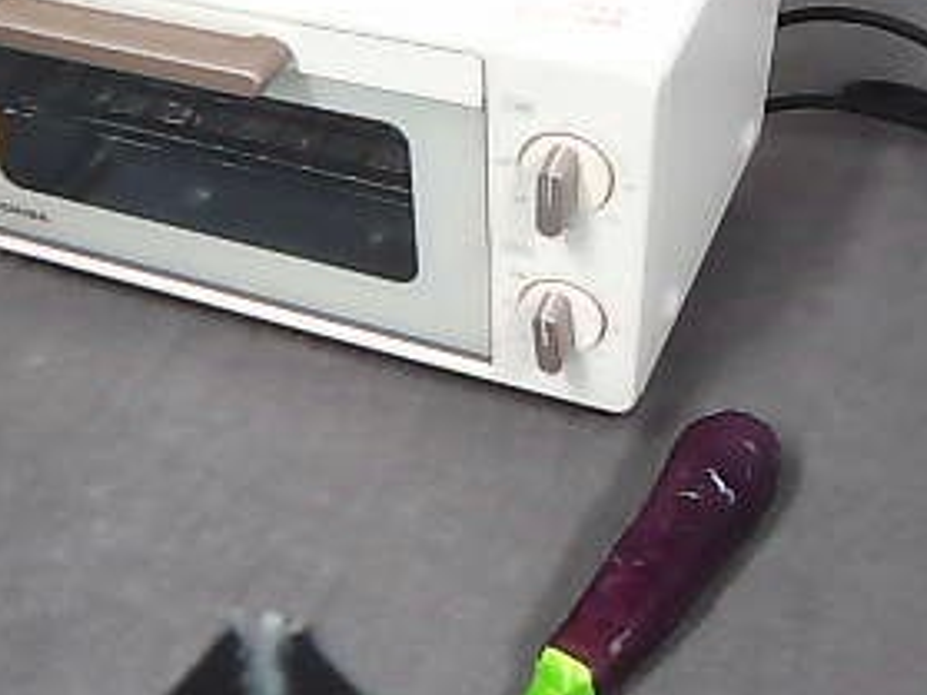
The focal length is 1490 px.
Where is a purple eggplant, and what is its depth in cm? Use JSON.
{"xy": [719, 480], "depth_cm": 59.6}
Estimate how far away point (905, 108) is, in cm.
78.5
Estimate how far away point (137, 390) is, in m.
0.718
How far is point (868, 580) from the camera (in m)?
0.606
